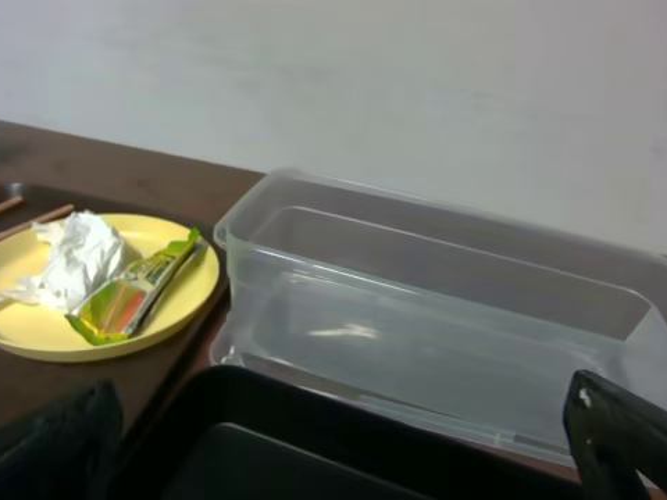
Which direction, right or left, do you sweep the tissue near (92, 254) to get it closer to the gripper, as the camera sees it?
right
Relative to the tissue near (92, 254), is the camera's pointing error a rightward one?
yes
